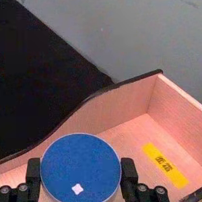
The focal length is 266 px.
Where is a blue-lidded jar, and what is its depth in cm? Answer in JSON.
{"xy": [79, 178], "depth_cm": 15.1}
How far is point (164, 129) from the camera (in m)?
0.275
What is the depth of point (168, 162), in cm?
24.5
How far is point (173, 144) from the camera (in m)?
0.261
